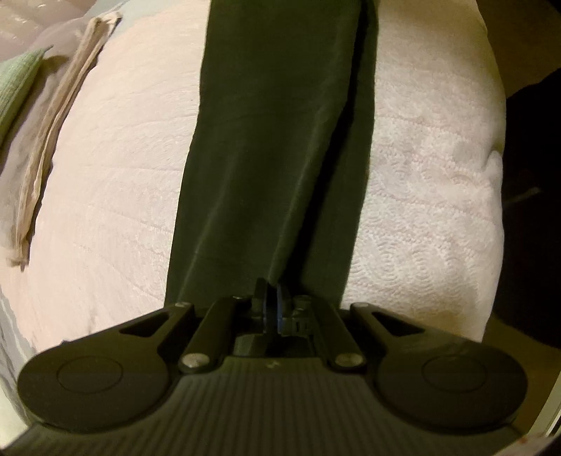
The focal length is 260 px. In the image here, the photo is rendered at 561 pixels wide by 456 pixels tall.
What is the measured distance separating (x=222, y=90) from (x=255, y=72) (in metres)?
0.041

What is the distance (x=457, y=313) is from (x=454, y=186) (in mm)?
95

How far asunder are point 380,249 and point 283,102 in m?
0.148

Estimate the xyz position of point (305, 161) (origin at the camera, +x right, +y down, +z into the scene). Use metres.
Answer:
(0.021, -0.050, 0.198)

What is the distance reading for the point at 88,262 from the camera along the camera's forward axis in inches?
12.85

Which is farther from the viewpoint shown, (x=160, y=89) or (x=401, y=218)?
(x=160, y=89)

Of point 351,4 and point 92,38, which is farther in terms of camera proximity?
point 92,38

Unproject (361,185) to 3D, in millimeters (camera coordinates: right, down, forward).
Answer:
(62, -31, 192)

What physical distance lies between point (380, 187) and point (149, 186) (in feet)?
0.825

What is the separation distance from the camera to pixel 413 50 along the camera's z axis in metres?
0.192

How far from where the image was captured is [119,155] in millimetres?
332

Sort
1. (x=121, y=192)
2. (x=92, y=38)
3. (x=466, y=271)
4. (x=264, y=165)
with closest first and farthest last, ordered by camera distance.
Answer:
1. (x=466, y=271)
2. (x=264, y=165)
3. (x=121, y=192)
4. (x=92, y=38)

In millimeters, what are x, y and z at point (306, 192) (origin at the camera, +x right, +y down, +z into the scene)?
(20, -25, 193)

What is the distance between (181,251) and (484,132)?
0.297 m

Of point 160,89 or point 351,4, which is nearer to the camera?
point 351,4

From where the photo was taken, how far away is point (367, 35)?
20.7 centimetres

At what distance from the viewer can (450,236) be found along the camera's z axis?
0.164 meters

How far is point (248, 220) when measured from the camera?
21.4 centimetres

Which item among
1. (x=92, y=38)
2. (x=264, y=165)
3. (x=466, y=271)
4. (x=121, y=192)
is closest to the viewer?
(x=466, y=271)

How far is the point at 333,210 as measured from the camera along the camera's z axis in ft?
0.635

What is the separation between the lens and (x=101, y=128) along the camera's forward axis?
0.380 meters

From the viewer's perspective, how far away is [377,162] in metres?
0.191

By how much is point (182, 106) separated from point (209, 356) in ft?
1.021
